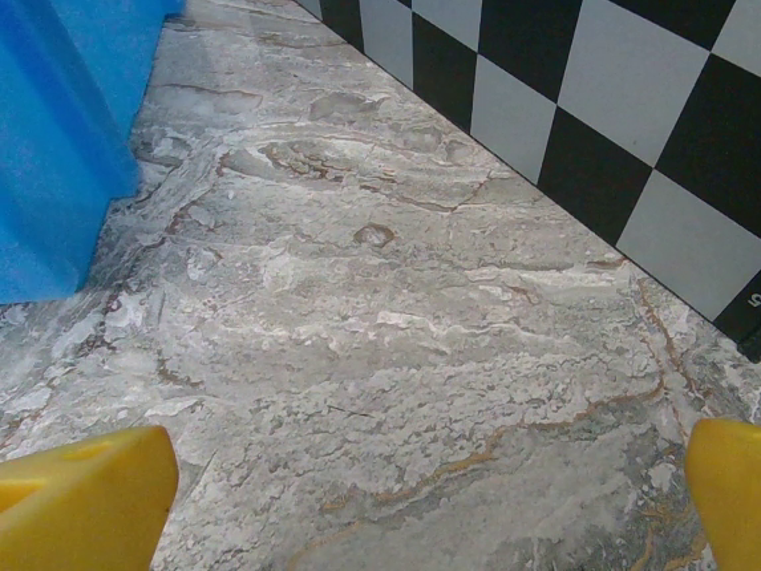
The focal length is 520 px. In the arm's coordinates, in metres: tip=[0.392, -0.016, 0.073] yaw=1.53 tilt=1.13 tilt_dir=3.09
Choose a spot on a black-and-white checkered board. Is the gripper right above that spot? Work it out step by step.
Black-and-white checkered board: pixel (598, 67)
Where the gripper would land: (430, 520)
Offset right in the image ≈ 0.052 m
Offset up in the image ≈ 0.109 m
Image right, in the arm's axes = (cos(yaw), sin(yaw)) = (cos(1.53), sin(1.53)) = (0.041, 0.999)
Image up, in the arm's axes = (-sin(yaw), cos(yaw)) = (-0.999, 0.041)
Move = offset right × image right + offset up × image up = 0.052 × (0.041, 0.999) + 0.109 × (-0.999, 0.041) = (-0.107, 0.056) m
Target = tip + move = (0.392, -0.016) + (-0.107, 0.056) = (0.285, 0.040) m
Distance to move = √((-0.107)² + 0.056²) = 0.121 m
Lined up (within 0.02 m)? 0.121 ≥ 0.02, so no
